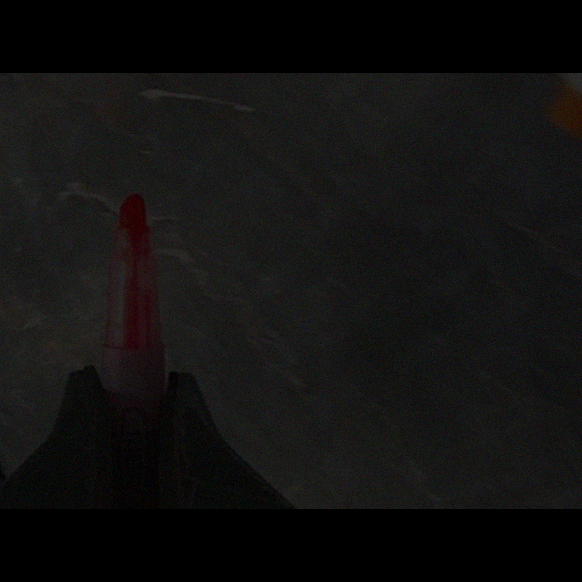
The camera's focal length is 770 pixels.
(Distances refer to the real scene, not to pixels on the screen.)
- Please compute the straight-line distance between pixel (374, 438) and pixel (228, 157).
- 0.074 meters
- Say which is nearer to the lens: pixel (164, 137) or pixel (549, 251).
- pixel (549, 251)
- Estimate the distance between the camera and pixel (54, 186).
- 0.220 meters
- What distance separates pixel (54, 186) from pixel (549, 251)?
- 0.137 meters
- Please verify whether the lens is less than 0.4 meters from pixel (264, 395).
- yes
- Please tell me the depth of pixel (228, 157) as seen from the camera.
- 0.185 meters
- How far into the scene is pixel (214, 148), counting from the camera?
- 0.186 meters
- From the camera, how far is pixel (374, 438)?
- 0.182 meters
